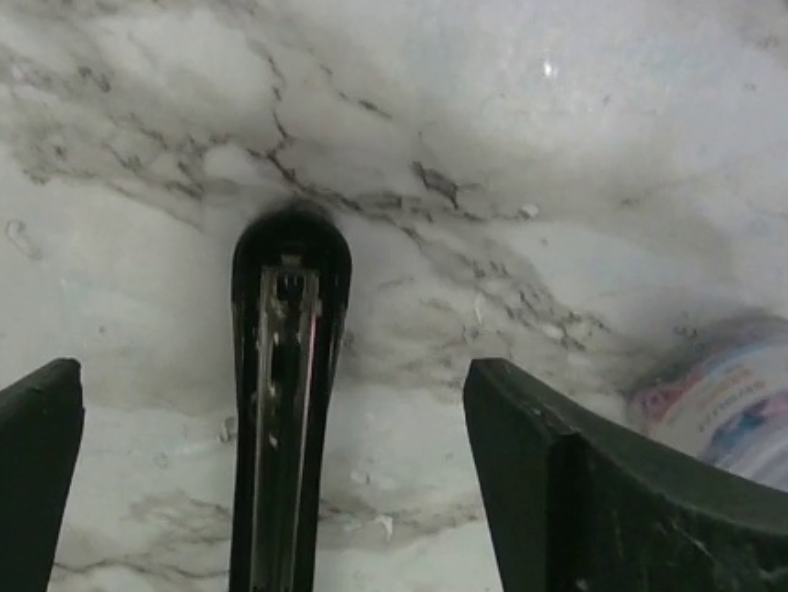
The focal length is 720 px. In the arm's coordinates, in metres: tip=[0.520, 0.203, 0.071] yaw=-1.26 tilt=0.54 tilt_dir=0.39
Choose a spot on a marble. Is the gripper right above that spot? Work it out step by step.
Marble: pixel (574, 76)
Spot straight below the gripper: (280, 333)
Offset right in the image ≈ 0.070 m
Offset up in the image ≈ 0.056 m
Image right, in the arm's axes = (cos(yaw), sin(yaw)) = (cos(-1.26), sin(-1.26)) = (0.306, -0.952)
Image up, in the arm's axes = (-sin(yaw), cos(yaw)) = (0.952, 0.306)
Move = offset right × image right + offset up × image up = 0.070 × (0.306, -0.952) + 0.056 × (0.952, 0.306) = (0.075, -0.050) m
Target = tip + move = (0.520, 0.203) + (0.075, -0.050) = (0.595, 0.153) m
Distance to move = √(0.075² + (-0.050)²) = 0.090 m
Lined up (within 0.02 m)? 0.090 ≥ 0.02, so no
